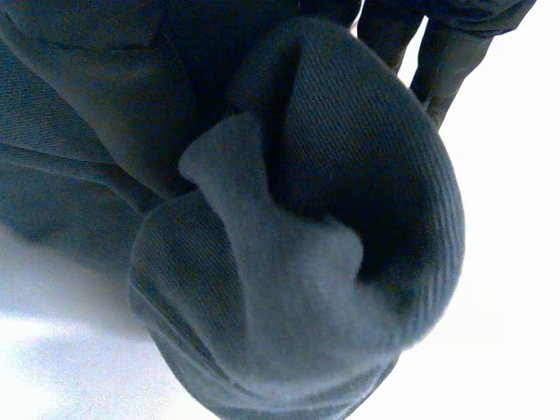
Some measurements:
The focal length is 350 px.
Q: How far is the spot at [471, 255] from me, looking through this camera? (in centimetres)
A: It's about 55 centimetres away.
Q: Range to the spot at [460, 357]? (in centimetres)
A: Maybe 51 centimetres.
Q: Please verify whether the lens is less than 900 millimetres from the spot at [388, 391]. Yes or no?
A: yes
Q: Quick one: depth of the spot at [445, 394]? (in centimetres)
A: About 50 centimetres from the camera.
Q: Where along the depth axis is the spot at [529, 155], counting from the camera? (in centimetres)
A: I'd say 55 centimetres.
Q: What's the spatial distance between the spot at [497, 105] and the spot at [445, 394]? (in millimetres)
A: About 487 millimetres.
